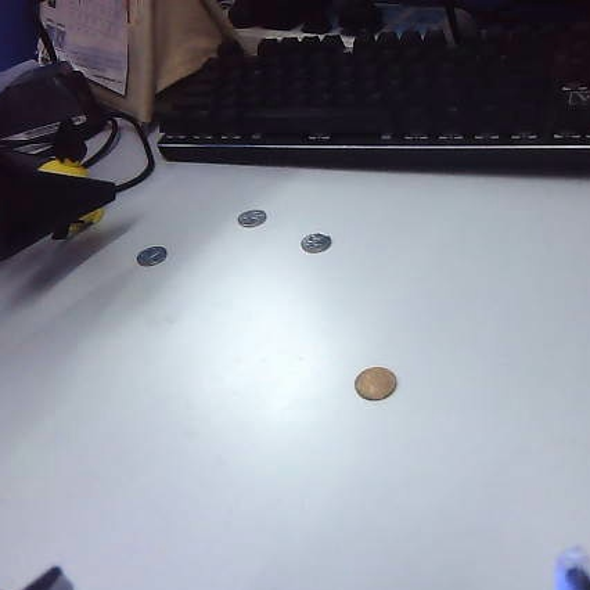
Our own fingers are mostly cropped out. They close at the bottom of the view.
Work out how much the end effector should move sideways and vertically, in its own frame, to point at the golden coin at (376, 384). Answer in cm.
0.6 centimeters right / 9.8 centimeters down
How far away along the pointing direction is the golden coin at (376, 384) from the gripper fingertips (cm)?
18.2 centimeters
